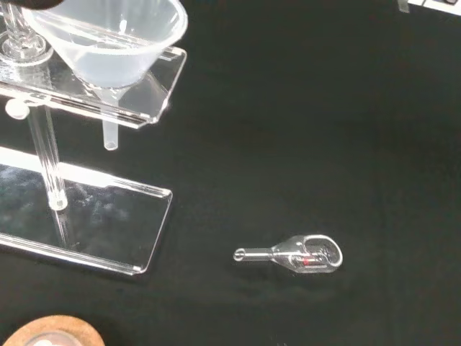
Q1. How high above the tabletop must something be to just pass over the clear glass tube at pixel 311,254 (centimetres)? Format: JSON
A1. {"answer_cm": 2.2}

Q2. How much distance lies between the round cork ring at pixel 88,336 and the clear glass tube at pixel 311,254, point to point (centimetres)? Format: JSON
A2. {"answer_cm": 21.0}

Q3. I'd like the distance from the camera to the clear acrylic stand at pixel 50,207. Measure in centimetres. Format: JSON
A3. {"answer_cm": 42.0}

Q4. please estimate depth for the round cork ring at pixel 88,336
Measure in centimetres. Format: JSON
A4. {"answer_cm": 32.9}

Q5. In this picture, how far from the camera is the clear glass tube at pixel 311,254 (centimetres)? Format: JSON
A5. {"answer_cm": 42.4}

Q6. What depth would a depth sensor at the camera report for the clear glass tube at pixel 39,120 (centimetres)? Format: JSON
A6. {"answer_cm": 33.2}

